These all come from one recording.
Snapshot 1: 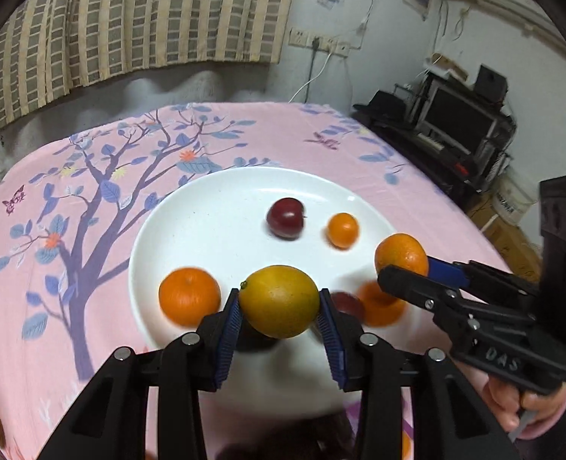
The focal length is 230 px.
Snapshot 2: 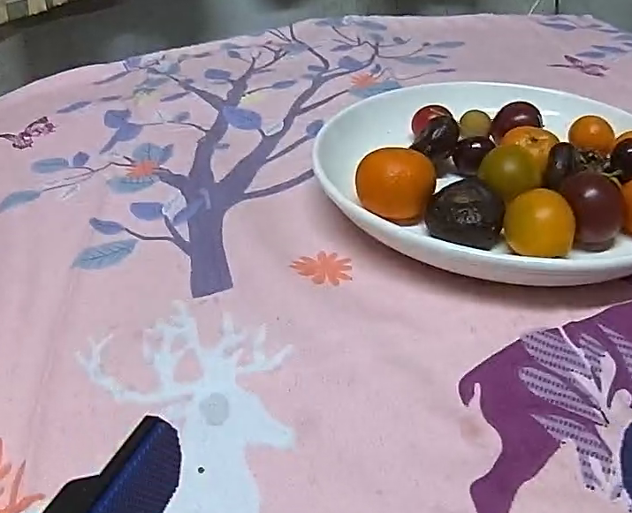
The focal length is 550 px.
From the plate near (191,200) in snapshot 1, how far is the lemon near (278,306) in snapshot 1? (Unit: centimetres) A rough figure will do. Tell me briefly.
~18 centimetres
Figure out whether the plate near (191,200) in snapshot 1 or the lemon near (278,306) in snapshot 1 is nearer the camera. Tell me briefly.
Going with the lemon.
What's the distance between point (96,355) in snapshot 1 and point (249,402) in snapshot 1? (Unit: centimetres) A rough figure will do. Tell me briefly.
I get 13 centimetres.
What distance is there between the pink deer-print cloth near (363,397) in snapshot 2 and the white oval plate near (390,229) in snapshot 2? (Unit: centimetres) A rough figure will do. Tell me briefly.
That's roughly 8 centimetres.
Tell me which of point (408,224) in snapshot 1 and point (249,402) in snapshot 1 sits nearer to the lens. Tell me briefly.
I'd say point (249,402) in snapshot 1.
